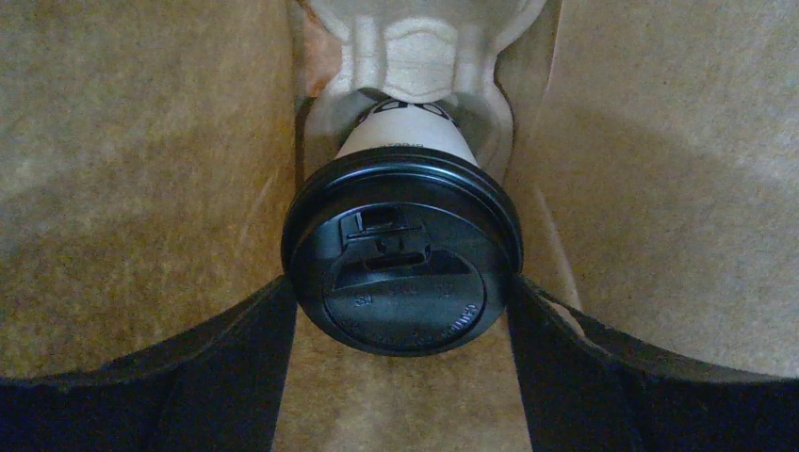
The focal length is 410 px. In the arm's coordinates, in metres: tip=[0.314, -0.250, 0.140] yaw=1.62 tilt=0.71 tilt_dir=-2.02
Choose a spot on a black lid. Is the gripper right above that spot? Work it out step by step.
Black lid: at (403, 237)
Where the gripper would land: (400, 278)
Offset right in the image ≈ 0.007 m
Offset up in the image ≈ 0.026 m
Image right, in the arm's axes = (cos(yaw), sin(yaw)) = (cos(1.62), sin(1.62)) = (-0.049, 0.999)
Image up, in the arm's axes = (-sin(yaw), cos(yaw)) = (-0.999, -0.049)
Move = offset right · image right + offset up · image up = 0.007 · (-0.049, 0.999) + 0.026 · (-0.999, -0.049) = (-0.026, 0.006) m
Goal = tip + move = (0.314, -0.250) + (-0.026, 0.006) = (0.288, -0.244) m
Distance to move = √((-0.026)² + 0.006²) = 0.027 m
Lined up (within 0.02 m)? 0.027 ≥ 0.02, so no
